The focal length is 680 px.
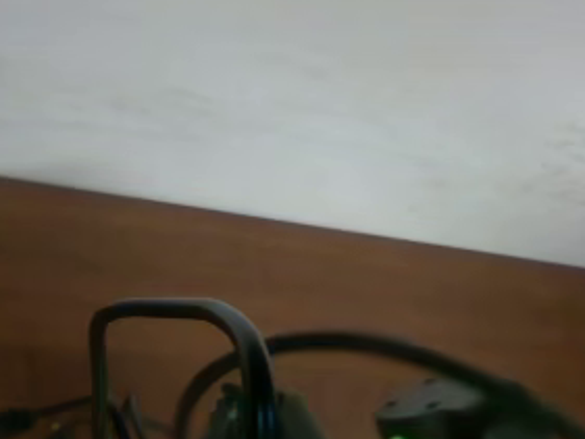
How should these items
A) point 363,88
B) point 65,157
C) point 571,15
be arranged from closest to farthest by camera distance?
point 571,15, point 363,88, point 65,157

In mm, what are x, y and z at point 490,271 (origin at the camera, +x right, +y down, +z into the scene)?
(217, 57, 753)

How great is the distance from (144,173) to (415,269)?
298mm

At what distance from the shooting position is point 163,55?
48.4 cm

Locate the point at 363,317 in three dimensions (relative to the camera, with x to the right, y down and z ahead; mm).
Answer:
(67, 93, 654)

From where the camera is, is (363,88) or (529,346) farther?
(529,346)

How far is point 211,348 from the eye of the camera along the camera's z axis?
0.576 meters

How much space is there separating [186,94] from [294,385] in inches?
10.36

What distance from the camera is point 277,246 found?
2.165ft

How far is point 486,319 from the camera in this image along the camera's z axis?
712mm

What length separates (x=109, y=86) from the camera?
50.7 centimetres

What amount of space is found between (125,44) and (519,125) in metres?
0.335

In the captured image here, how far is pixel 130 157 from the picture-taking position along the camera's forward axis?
1.906 ft

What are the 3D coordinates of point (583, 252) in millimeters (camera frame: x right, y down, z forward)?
(332, 37, 780)

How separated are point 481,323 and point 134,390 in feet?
1.196

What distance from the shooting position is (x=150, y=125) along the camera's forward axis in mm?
549

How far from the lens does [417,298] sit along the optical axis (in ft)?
2.274

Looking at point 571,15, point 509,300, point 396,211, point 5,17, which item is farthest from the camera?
point 509,300

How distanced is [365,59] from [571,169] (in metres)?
0.261

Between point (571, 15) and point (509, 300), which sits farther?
point (509, 300)

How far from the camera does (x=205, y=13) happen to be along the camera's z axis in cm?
45.6

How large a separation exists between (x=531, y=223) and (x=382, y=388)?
0.247 m

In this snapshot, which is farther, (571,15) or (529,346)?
(529,346)
